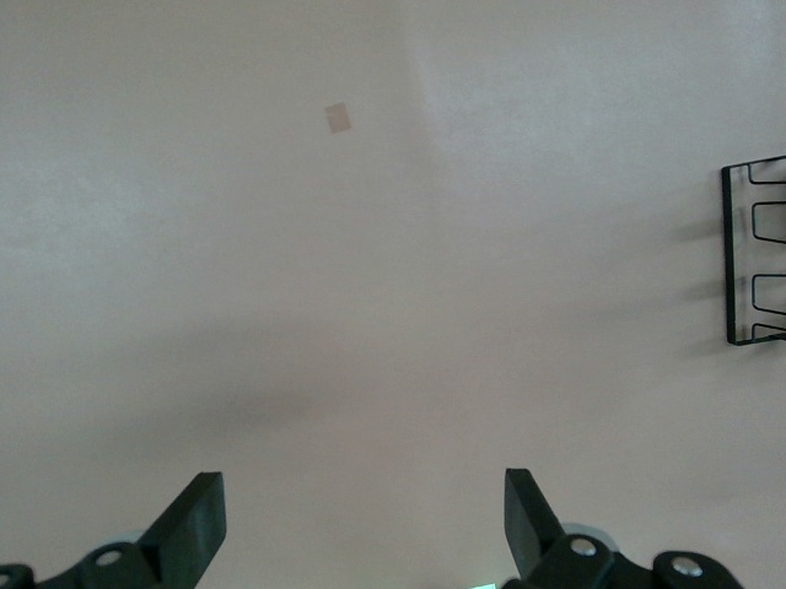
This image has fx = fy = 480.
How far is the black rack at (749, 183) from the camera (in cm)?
60.7
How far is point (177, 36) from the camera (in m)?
0.515
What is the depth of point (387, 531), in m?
0.635
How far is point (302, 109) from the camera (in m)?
0.536
